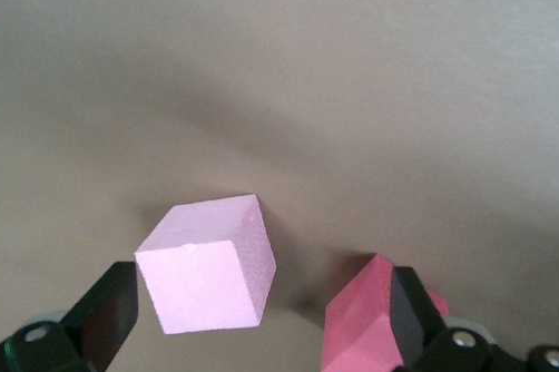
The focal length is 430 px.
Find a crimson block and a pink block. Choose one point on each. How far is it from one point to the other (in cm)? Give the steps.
Crimson block: pixel (361, 333), depth ≈ 24.7 cm
Pink block: pixel (208, 265), depth ≈ 24.7 cm
Offset in the image plane ≈ 9.6 cm
Depth offset = 24.7 − 24.7 = 0.0 cm
Straight-line distance = √(offset in the image plane² + depth offset²) = √(9.6² + 0.0²) = 9.6 cm
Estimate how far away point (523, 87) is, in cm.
25.3
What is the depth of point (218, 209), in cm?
28.4
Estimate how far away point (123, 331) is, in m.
0.139
